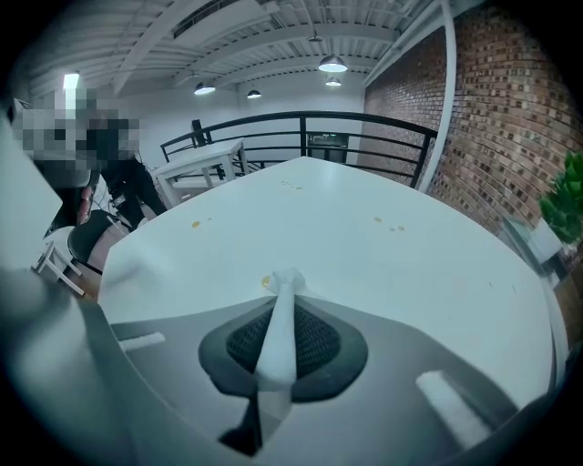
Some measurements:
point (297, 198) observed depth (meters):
0.23
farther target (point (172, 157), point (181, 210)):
point (172, 157)
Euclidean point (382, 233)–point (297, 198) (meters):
0.14
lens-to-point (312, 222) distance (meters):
0.18
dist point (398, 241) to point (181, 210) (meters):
0.37
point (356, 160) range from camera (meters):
5.44
